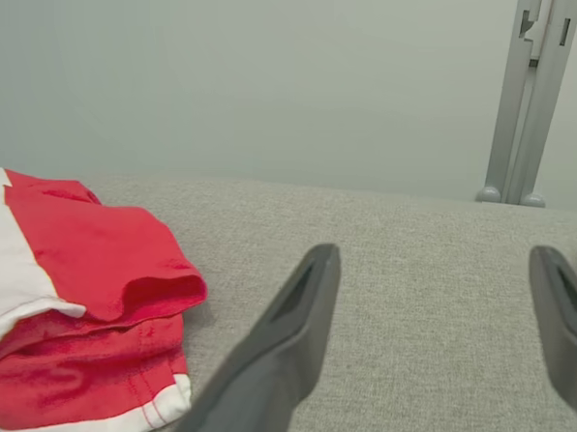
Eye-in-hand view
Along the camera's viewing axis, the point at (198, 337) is 27.0 centimetres out.
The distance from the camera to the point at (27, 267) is 28.4 centimetres.
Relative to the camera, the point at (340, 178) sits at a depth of 75.4 centimetres.
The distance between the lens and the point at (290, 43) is 67.4 centimetres.
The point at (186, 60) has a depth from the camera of 72.3 centimetres.
